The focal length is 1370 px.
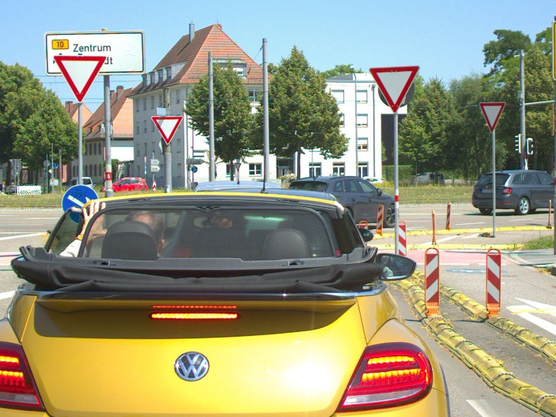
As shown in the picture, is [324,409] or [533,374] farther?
[533,374]

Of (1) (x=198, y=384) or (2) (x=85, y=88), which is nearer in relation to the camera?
(1) (x=198, y=384)

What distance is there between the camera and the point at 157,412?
171 inches

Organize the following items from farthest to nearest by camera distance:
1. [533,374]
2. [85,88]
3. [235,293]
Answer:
[85,88] > [533,374] > [235,293]

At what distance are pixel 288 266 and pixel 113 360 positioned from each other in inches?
55.3

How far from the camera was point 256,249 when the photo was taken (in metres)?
5.73

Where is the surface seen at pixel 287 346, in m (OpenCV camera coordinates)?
(0.03, 0.45, 4.51)

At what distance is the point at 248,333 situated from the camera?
456 centimetres

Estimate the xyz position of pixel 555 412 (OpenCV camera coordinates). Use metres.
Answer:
(1.78, 1.30, 8.79)

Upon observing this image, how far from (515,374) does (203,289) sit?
6.16 metres

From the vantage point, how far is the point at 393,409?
15.1 ft

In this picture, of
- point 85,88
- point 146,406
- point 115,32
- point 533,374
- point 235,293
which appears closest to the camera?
point 146,406

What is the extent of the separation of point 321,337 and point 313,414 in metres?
0.31

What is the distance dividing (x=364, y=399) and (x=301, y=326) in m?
0.34

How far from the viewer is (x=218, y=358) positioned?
14.8 feet

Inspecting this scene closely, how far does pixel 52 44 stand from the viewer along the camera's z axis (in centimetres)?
2525

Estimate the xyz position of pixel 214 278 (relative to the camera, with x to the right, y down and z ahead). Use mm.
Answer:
(-227, 248, 4882)

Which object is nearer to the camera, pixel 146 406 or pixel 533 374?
pixel 146 406

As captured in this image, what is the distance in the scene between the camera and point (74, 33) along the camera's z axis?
1002 inches

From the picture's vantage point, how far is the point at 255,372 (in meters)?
4.44

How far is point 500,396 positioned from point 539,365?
1758 millimetres

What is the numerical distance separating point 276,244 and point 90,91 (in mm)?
15898

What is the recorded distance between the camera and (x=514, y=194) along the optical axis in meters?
43.2
